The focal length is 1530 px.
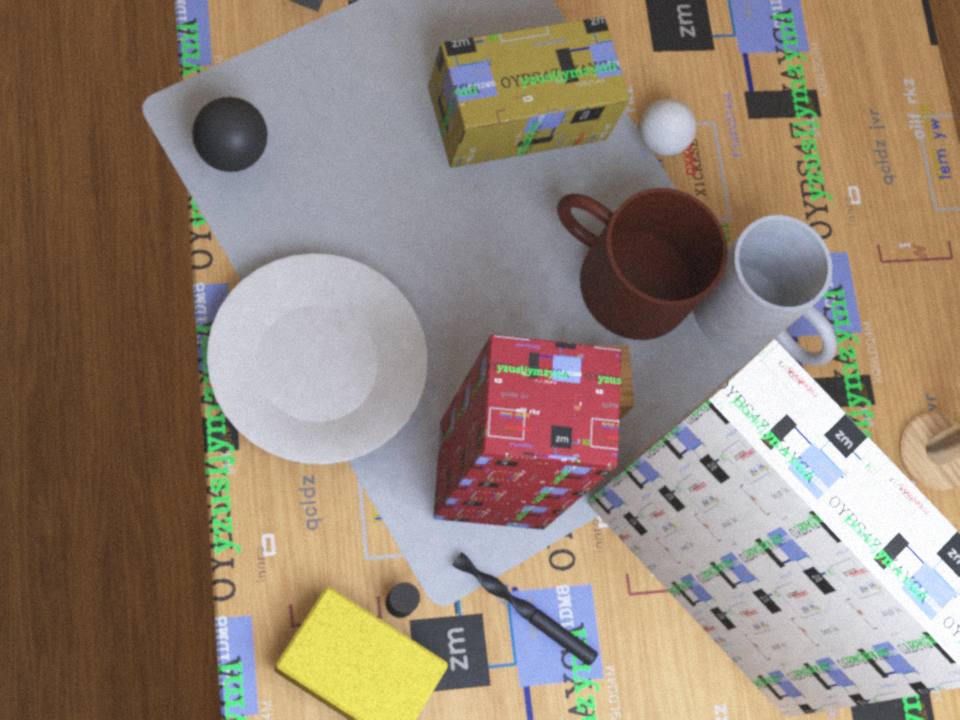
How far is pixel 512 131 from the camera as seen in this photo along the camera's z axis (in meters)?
1.076

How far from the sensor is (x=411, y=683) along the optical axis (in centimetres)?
97.1

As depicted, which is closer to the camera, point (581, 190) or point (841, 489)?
point (841, 489)

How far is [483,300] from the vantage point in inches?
42.86

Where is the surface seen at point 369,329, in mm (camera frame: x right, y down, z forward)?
(-77, -21, 1063)

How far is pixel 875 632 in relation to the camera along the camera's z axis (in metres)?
0.833

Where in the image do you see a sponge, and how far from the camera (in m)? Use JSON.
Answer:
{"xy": [359, 663], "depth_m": 0.969}

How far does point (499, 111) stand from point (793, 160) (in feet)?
0.821

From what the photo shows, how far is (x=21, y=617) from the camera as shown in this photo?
5.745 ft

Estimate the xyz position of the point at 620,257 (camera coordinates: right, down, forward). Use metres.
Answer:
(0.102, -0.074, 1.112)

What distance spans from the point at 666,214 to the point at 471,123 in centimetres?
15.4

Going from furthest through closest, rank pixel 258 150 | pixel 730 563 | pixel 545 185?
pixel 545 185 → pixel 258 150 → pixel 730 563

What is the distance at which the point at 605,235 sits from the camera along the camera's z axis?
1037 mm

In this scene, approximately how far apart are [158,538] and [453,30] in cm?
87.6

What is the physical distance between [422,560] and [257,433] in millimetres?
139

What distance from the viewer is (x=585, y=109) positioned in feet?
3.517

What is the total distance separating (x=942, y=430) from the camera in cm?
111.2

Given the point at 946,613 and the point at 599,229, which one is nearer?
the point at 946,613

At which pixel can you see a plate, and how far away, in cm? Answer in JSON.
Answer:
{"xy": [317, 358], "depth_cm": 105.2}
